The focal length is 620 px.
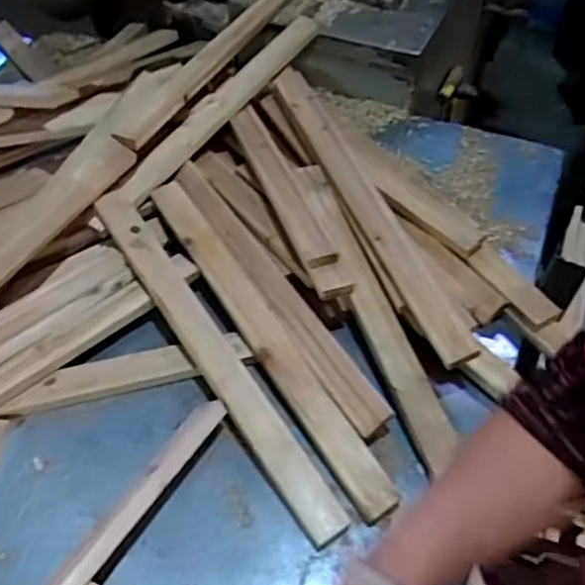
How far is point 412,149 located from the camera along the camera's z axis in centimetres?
105.1

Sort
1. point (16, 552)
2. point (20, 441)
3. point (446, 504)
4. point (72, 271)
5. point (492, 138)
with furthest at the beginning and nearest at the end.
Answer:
point (492, 138) > point (72, 271) > point (20, 441) > point (16, 552) > point (446, 504)

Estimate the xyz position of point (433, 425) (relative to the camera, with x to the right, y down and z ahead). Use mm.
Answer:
(150, 141, 660)

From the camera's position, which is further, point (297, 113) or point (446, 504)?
point (297, 113)

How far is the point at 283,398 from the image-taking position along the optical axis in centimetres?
68.6

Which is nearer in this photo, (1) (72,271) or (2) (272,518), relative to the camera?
(2) (272,518)

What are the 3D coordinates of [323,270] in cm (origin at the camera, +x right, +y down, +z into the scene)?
(3.6, -2.6, 72.8)

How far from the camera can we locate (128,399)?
0.70m

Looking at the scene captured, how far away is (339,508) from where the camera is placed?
61.4 cm

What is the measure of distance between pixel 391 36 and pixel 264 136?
342 mm

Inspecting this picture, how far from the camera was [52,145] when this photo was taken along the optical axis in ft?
3.08

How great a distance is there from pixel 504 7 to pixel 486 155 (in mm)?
732

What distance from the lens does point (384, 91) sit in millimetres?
1125

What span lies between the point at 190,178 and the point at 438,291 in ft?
1.29

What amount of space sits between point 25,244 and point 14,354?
7.23 inches

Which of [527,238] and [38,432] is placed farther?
[527,238]

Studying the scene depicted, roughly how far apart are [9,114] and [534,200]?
2.534 feet

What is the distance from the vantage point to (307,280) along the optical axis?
30.39 inches

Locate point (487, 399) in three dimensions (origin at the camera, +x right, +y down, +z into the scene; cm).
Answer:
(22.1, 12.1, 70.2)

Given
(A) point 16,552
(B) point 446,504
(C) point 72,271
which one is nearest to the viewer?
(B) point 446,504

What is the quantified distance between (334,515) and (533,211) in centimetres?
56.6

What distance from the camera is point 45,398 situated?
68.4cm

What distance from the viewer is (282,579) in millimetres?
580
